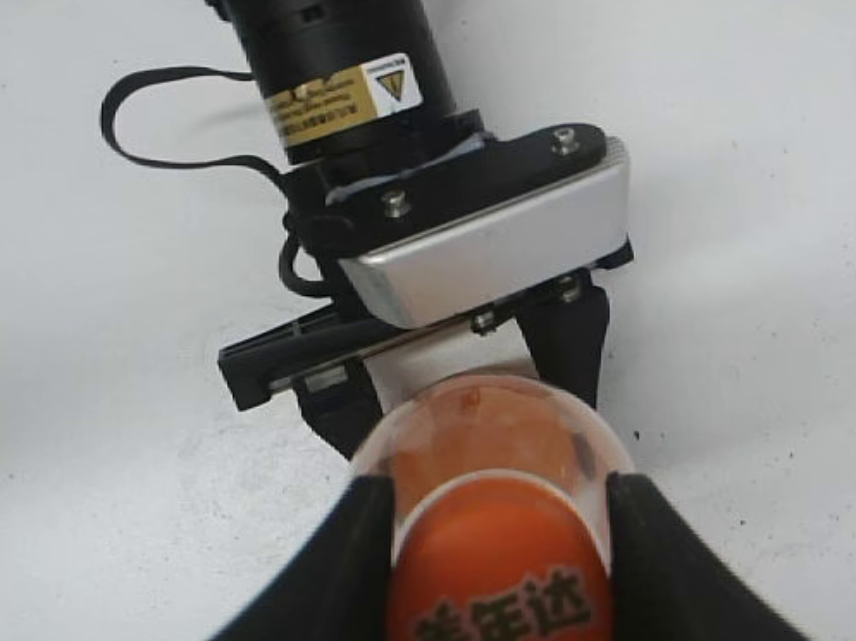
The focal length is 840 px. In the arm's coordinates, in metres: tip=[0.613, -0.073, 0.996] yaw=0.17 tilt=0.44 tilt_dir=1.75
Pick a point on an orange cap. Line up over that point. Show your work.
Orange cap: at (500, 622)
Where the gripper would land: (503, 546)
Error right in the picture ≈ -0.001 m
Error up in the picture ≈ -0.004 m
Picture right, in the arm's axes = (cos(yaw), sin(yaw)) = (cos(0.17), sin(0.17)) = (0.986, 0.169)
Picture up, in the arm's axes = (-sin(yaw), cos(yaw)) = (-0.169, 0.986)
Move = error right * picture right + error up * picture up = -0.001 * (0.986, 0.169) + (-0.004) * (-0.169, 0.986) = (0.000, -0.004) m
Target = tip + move = (0.613, -0.073) + (0.000, -0.004) = (0.613, -0.077) m
Distance to move = sqrt(0.000^2 + (-0.004)^2) = 0.004 m
Lined up to begin with (within 0.02 m)? 0.004 < 0.02, so yes
